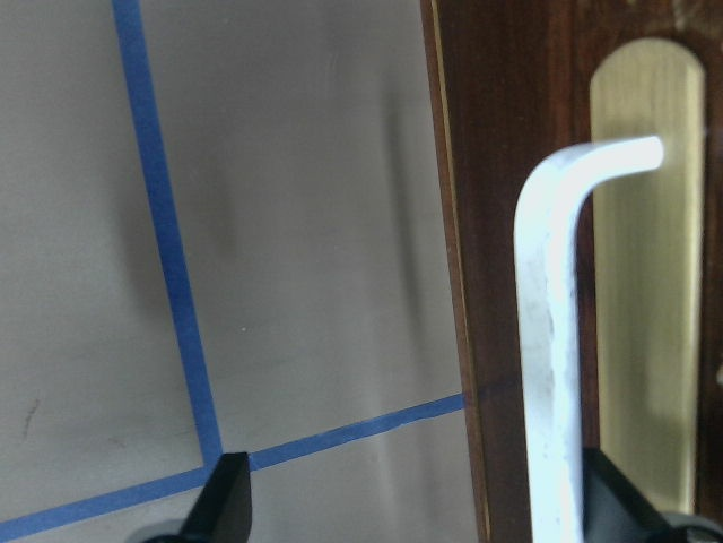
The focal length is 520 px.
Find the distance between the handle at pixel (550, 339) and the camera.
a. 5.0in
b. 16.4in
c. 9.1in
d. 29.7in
a.
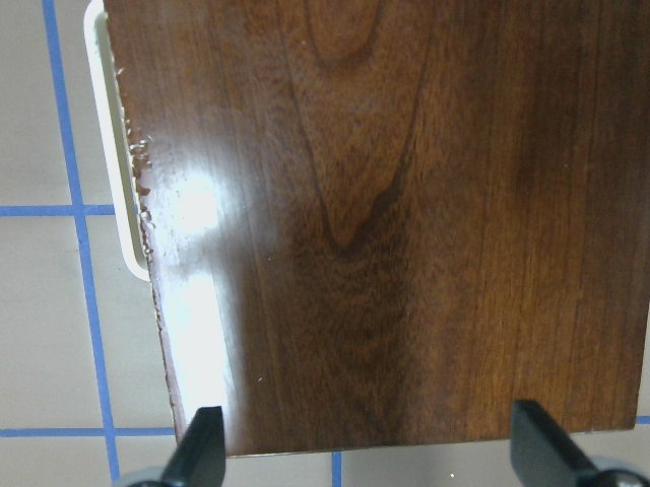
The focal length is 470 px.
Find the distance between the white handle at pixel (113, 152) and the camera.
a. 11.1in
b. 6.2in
a.
